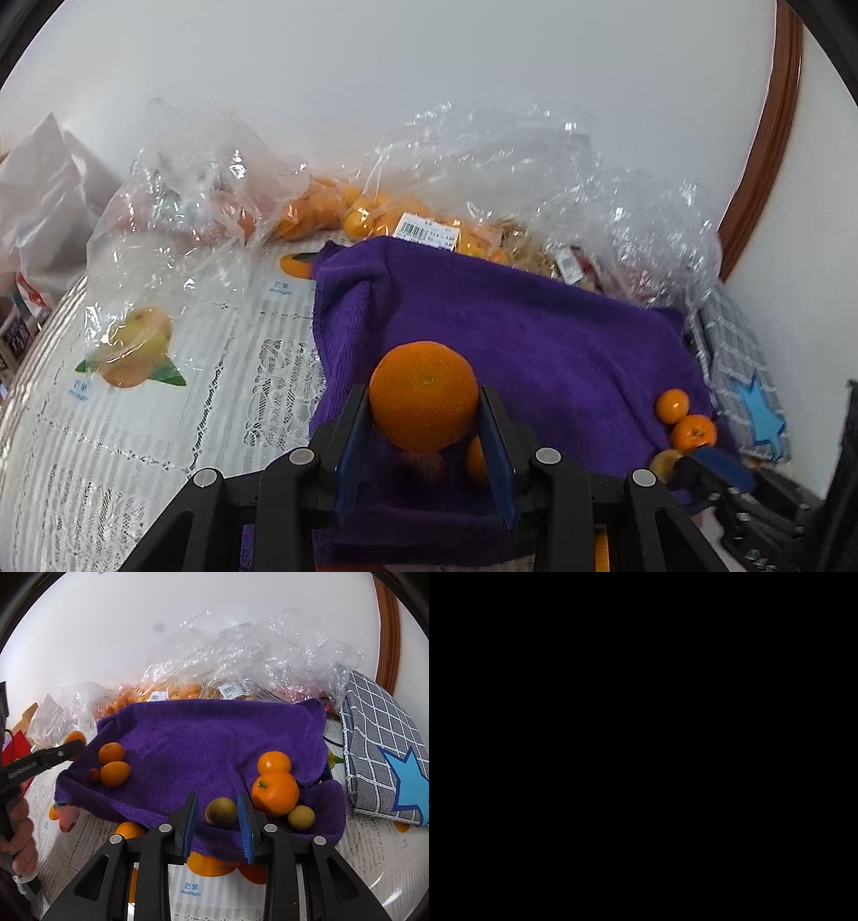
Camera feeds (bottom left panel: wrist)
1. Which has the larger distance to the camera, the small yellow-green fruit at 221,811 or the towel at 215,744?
the towel
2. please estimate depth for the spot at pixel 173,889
approximately 4.0 in
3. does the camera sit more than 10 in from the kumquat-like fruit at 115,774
nope
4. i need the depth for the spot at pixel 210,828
approximately 4.3 in
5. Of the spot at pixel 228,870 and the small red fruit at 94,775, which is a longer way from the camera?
the small red fruit at 94,775
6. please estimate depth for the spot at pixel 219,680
approximately 11.9 in
